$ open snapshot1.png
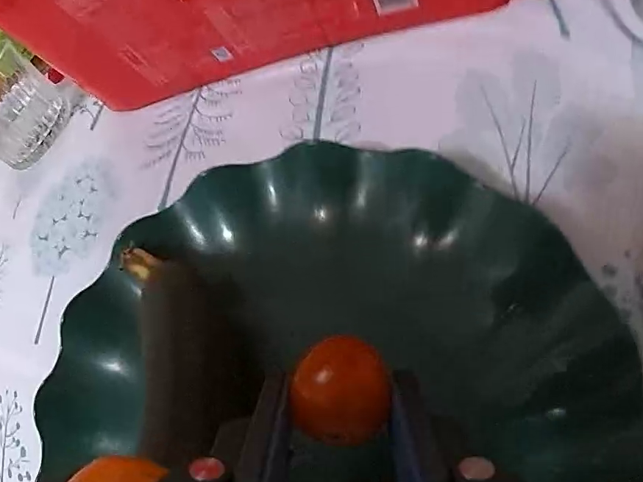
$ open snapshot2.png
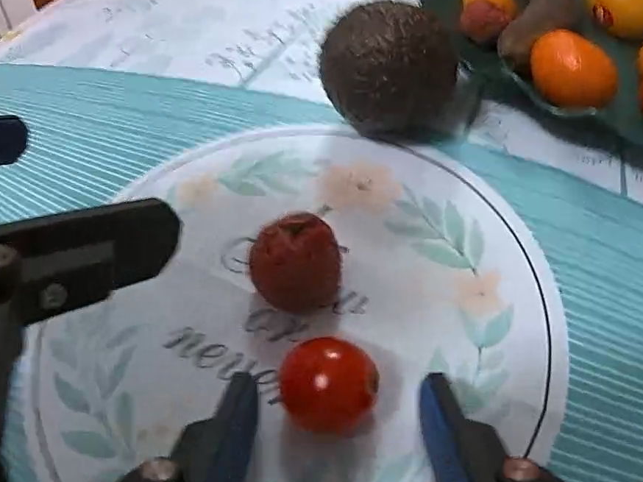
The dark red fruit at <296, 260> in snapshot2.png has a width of 3.1 cm.
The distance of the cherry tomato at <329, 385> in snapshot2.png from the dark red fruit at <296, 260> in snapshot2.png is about 4.2 cm.
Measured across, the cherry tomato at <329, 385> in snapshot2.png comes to 2.7 cm.
